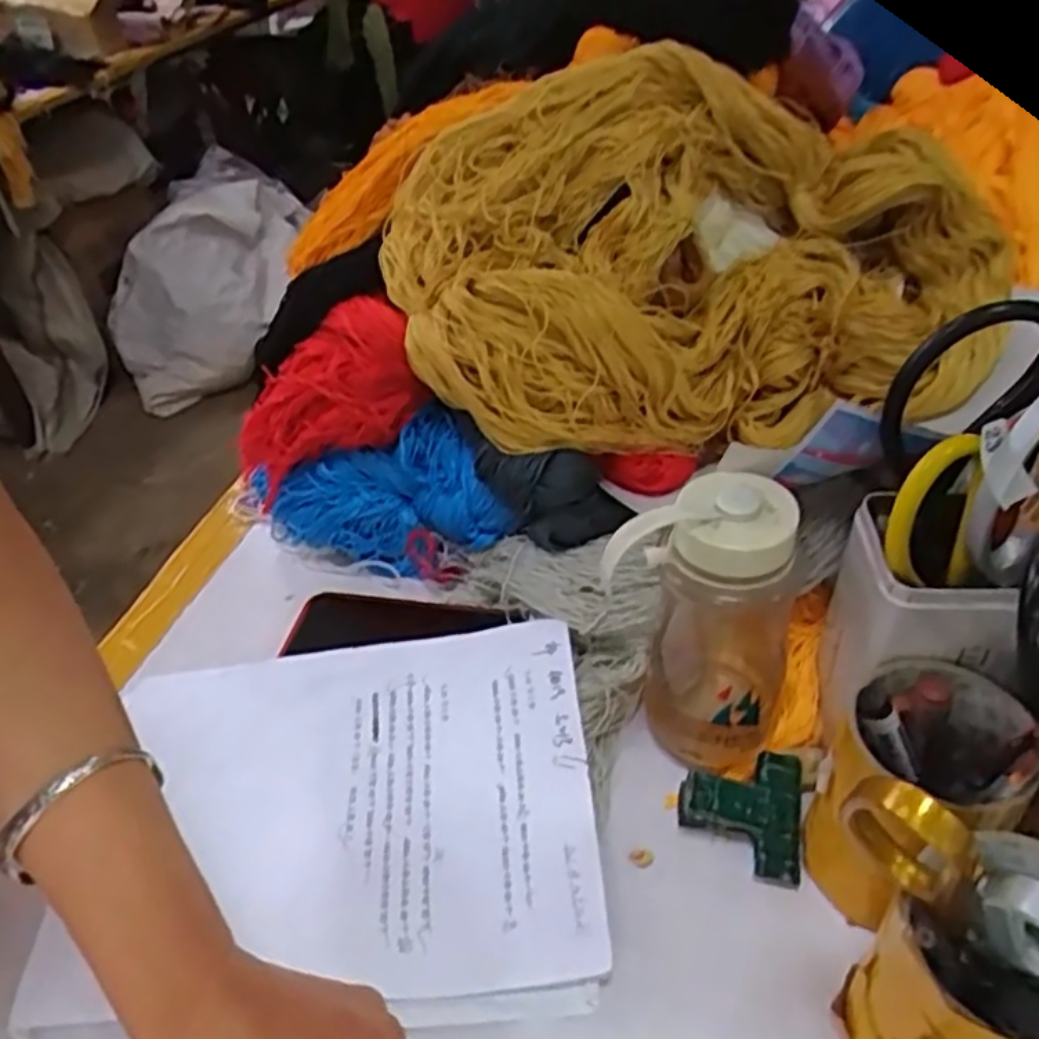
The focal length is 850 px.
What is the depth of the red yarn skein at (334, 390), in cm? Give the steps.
Endpoints: (239, 447), (407, 355)
Actual span ≈ 14.0 cm
Span in the image = √((407 − 239)² + (447 − 355)²) = 192 px
Distance = focal length × actual span ÷ span in the image = 850 × 14.0 ÷ 192 = 62.0 cm
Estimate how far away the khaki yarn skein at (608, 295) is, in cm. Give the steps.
Endpoints: (379, 264), (1013, 252)
Actual span ≈ 41.8 cm
Span in the image = √((1013 − 379)² + (264 − 252)²) = 634 px
Distance = focal length × actual span ÷ span in the image = 850 × 41.8 ÷ 634 = 56.0 cm
